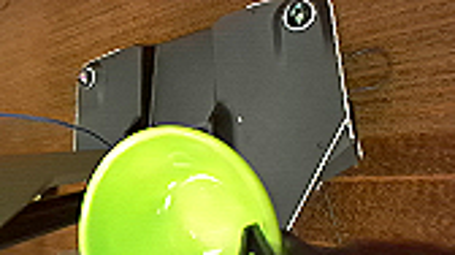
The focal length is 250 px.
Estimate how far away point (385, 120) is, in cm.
59.2
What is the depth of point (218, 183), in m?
0.159
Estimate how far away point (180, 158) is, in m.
0.159
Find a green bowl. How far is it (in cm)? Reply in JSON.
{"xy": [177, 193], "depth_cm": 16.3}
